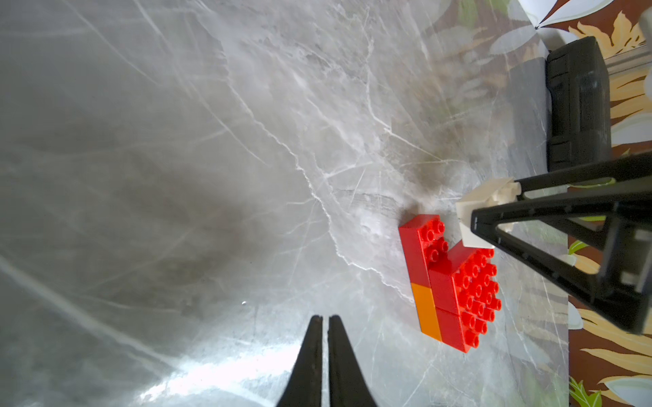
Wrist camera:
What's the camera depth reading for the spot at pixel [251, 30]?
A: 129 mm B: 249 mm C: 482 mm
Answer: A
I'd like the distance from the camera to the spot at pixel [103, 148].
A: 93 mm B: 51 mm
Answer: A
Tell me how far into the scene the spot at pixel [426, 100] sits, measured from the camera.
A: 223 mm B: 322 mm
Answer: A
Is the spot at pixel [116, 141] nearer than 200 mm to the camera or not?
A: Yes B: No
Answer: A
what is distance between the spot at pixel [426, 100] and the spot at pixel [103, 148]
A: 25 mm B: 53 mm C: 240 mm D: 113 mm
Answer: C
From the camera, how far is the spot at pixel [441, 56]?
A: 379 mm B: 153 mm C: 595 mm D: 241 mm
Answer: D
